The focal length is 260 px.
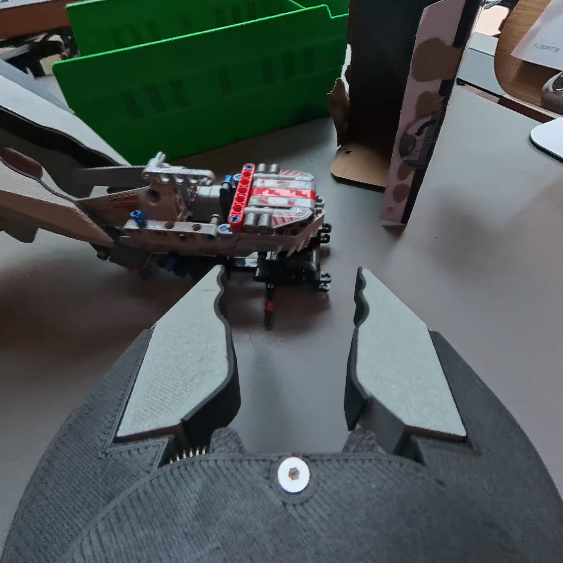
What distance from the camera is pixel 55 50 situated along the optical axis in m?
0.560

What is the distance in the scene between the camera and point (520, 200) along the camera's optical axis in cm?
23.4

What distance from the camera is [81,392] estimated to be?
0.176m

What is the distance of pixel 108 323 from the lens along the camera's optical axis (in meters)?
0.205

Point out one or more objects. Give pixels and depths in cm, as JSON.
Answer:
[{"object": "open cardboard box", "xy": [386, 114], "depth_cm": 29.0}, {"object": "model", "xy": [274, 203], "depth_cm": 16.3}, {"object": "green bin", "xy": [195, 80], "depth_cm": 26.6}]

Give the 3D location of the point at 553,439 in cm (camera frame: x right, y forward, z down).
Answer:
(14.7, 13.2, 8.5)

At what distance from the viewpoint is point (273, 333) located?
0.607 feet

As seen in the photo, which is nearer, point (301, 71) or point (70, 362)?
point (70, 362)

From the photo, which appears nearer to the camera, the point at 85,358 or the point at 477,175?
the point at 85,358

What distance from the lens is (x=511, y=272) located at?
0.193 meters

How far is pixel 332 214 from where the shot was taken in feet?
0.812

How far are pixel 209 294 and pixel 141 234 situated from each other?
0.090 metres

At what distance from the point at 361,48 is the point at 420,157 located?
128 mm

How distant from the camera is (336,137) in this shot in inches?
12.66

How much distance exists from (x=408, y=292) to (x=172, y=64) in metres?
0.282

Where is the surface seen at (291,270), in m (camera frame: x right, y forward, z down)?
(0.008, 0.192, -0.007)

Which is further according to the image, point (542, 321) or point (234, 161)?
point (234, 161)

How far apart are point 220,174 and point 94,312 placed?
18.5cm
